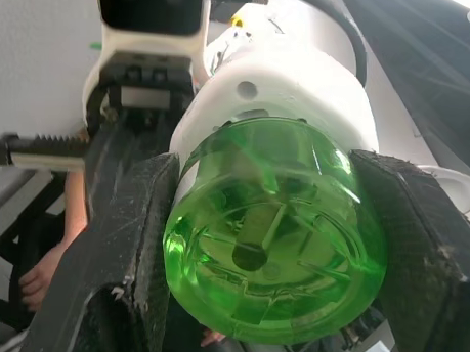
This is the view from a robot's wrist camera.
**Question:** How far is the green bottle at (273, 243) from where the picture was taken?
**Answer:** around 8.0 centimeters

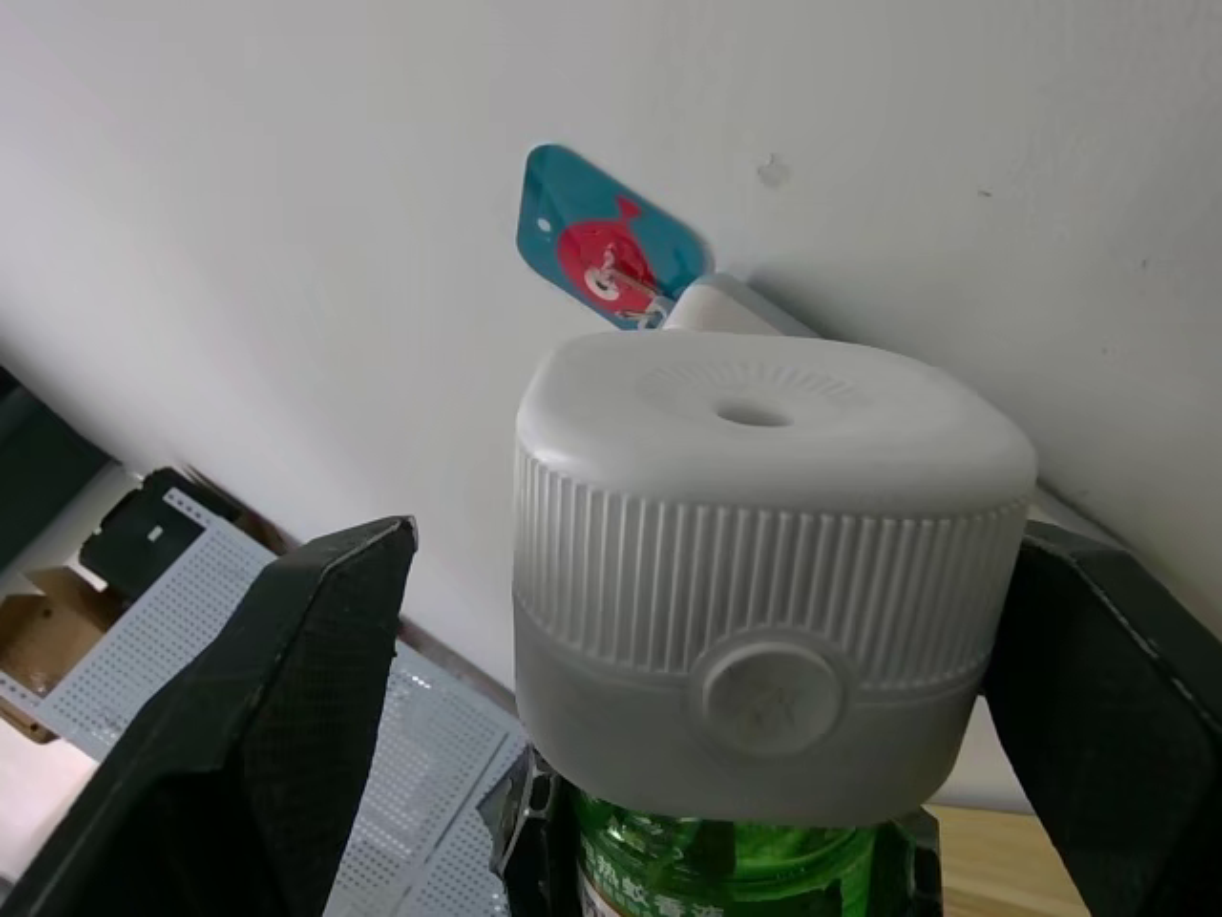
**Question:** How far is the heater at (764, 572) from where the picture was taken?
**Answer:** around 6.7 centimeters

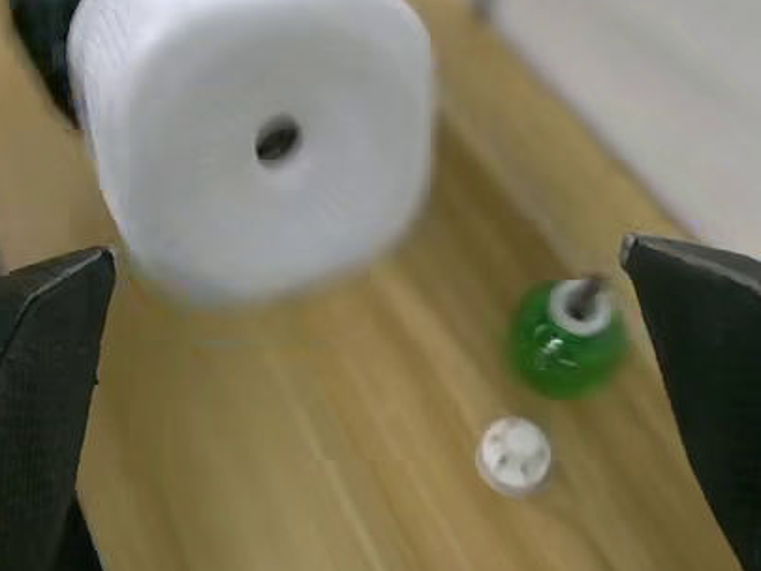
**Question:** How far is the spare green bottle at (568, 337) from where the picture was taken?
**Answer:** around 28.5 centimeters

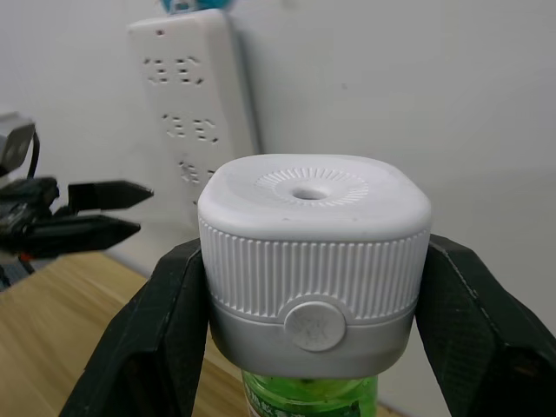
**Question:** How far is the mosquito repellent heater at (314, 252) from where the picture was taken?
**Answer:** around 6.7 centimeters

